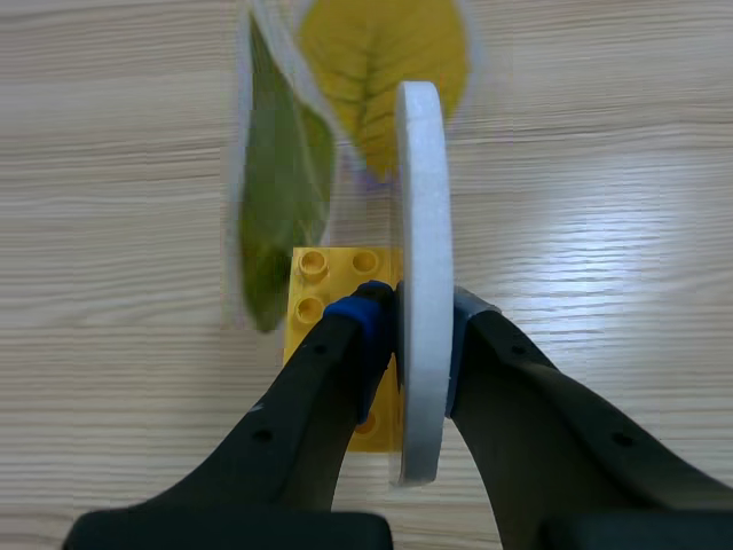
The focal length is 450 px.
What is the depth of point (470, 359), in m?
0.125
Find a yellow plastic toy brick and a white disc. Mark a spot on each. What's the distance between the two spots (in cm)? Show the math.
Yellow plastic toy brick: at (326, 275), depth ≈ 18.7 cm
White disc: at (426, 309), depth ≈ 9.9 cm
Offset across the image ≈ 3.2 cm
Depth offset = 18.7 − 9.9 = 8.8 cm
Total distance = √(offset across the image² + depth offset²) = √(3.2² + 8.8²) = 9.4 cm
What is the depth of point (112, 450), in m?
0.182
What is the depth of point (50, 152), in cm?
26.5
